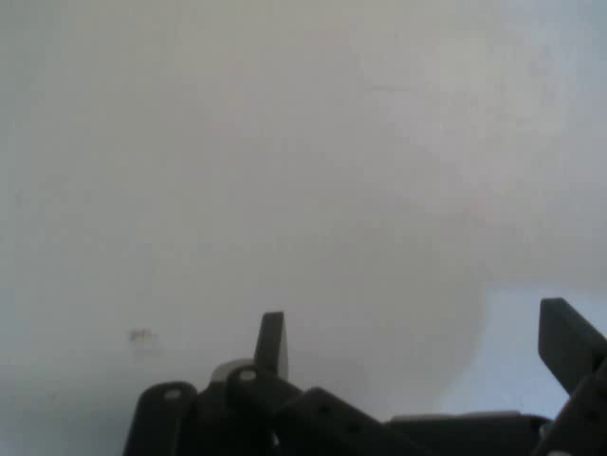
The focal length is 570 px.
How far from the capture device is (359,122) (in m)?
0.306

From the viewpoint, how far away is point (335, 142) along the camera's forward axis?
1.003 ft
